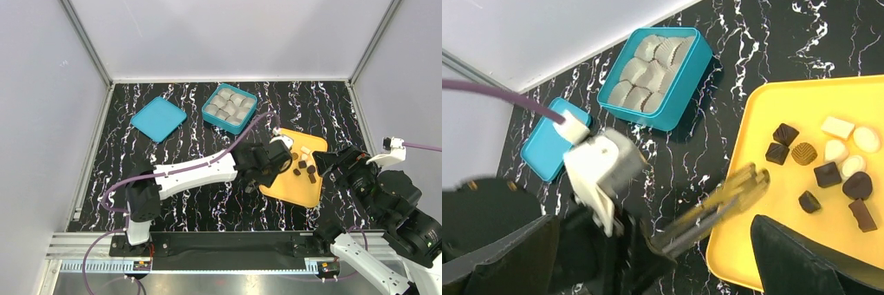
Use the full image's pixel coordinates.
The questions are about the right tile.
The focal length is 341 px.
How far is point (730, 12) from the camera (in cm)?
65.5
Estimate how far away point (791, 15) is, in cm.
56.8
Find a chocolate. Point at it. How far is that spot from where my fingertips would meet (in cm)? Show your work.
Where the fingertips would meet: at (653, 224), depth ≈ 14.9 cm
Chocolate: at (827, 175), depth ≈ 42.3 cm
Forward = object depth - fingertip depth = 42.3 - 14.9 = 27.4 cm
Right of the fingertips ≈ 21.4 cm
Down from the fingertips ≈ -2.5 cm
Straight-line distance = sqrt(forward^2 + right^2 + down^2) = sqrt(27.4^2 + 21.4^2 + (-2.5)^2) = 34.9 cm
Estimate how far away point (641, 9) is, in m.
0.776
